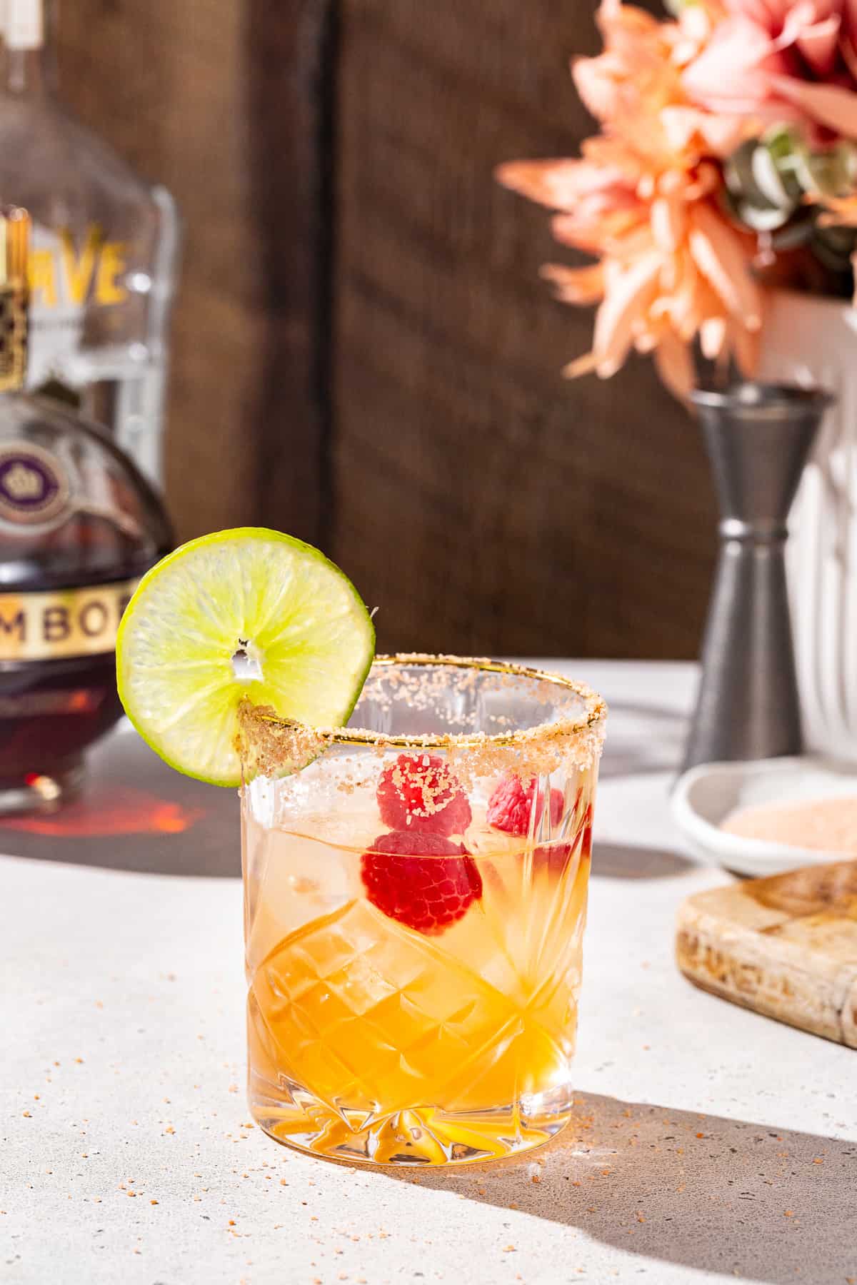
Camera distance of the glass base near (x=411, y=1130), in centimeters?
Its depth is about 58.0 centimeters.

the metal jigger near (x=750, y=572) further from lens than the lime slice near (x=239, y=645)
yes

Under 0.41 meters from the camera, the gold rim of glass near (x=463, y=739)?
no

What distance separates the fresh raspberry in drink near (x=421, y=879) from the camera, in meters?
Roughly 0.574 meters.

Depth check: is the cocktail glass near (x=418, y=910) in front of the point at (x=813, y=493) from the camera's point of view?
yes

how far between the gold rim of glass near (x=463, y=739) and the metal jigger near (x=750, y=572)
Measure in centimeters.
Estimated: 28.4 centimeters.

